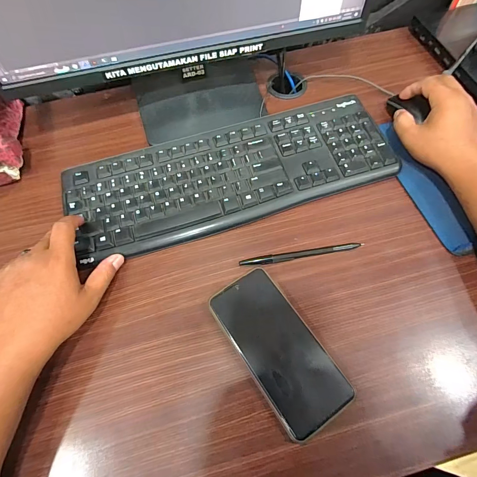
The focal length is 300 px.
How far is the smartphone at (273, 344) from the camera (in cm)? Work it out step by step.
Edges: (231, 282), (325, 424)
Physical span parallel to the image plane ≈ 18.0 cm
Span in pixels = √((325 - 231)² + (424 - 282)²) = 170 px
Distance = focal length × physical span / span in pixels = 300 × 18.0 / 170 = 31.8 cm
